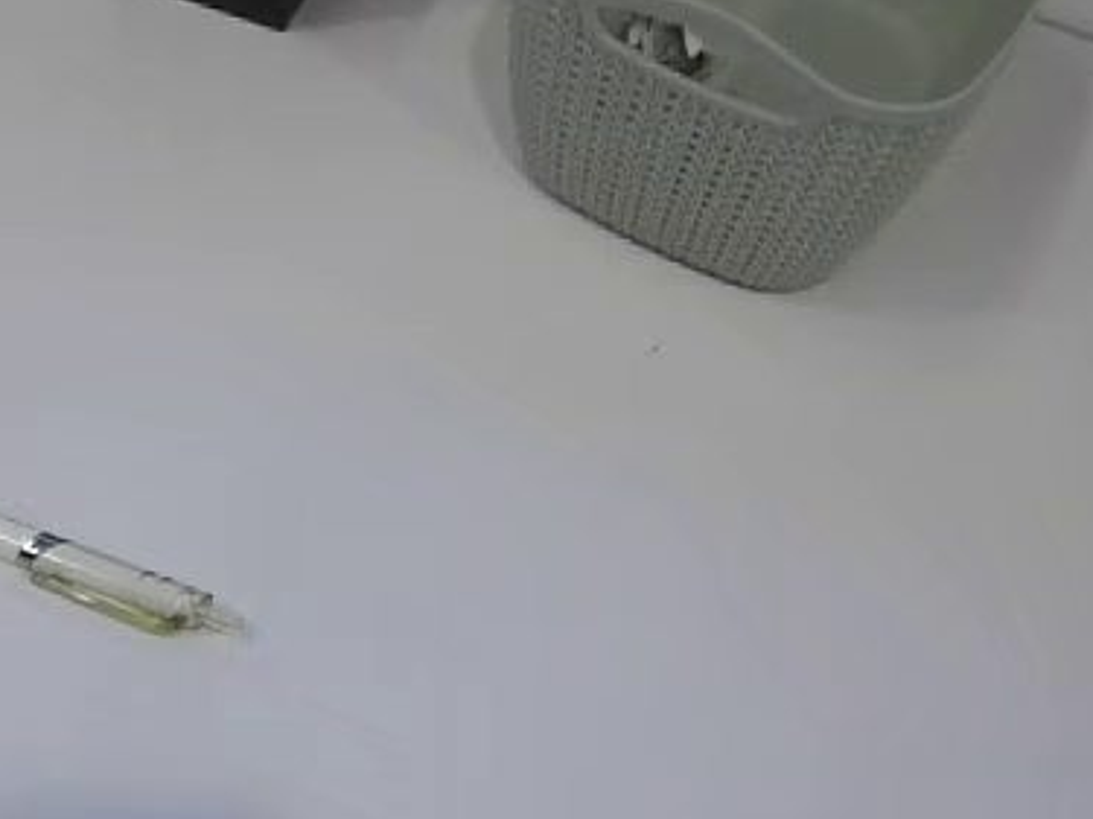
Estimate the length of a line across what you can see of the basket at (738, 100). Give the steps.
Physical size ≈ 14.2 cm
Edge pixels: (517, 115), (969, 115)
Apparent size = 969 − 517 = 452 px
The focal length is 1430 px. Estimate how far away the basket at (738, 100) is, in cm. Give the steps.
Distance from the camera = focal length × physical size / apparent size = 1430 × 14.2 / 452 = 44.9 cm
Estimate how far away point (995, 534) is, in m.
0.45
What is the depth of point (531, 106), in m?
0.47
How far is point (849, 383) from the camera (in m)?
0.47
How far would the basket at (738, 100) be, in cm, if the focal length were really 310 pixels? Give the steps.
Distance from the camera = focal length × physical size / apparent size = 310 × 14.2 / 452 = 9.7 cm
